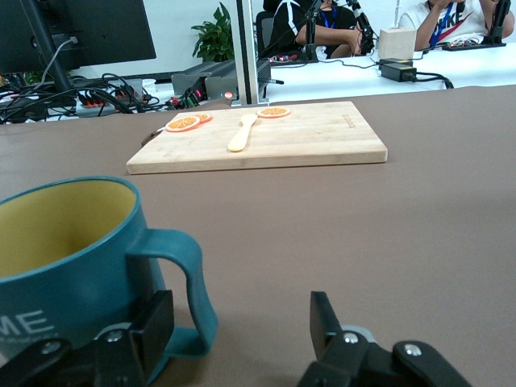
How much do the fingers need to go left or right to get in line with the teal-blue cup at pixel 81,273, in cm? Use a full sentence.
Measured sideways from the fingers, the position of the teal-blue cup at pixel 81,273 is 5.6cm left.
